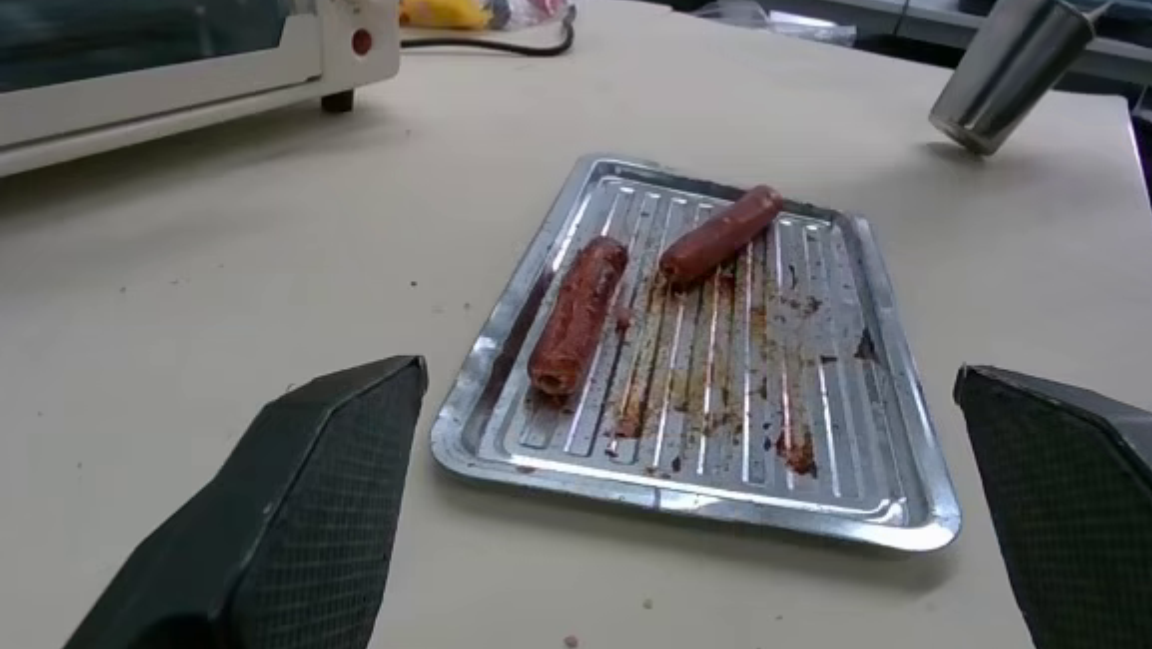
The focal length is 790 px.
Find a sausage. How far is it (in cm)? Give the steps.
Position in the image: (562, 358)
Endpoints: (554, 305), (604, 326)
Apparent span = sqrt((604 - 554)^2 + (326 - 305)^2) = 54 px
Actual span ≈ 1.8 cm
Distance = focal length * actual span / apparent span = 790 * 1.8 / 54 = 26.3 cm
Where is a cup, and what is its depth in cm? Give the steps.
Position in the image: (1035, 32)
Endpoints: (970, 44), (1043, 93)
Apparent span = sqrt((1043 - 970)^2 + (93 - 44)^2) = 88 px
Actual span ≈ 5.5 cm
Distance = focal length * actual span / apparent span = 790 * 5.5 / 88 = 49.4 cm
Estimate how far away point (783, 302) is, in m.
0.314
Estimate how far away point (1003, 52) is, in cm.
48.0
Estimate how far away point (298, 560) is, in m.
0.066
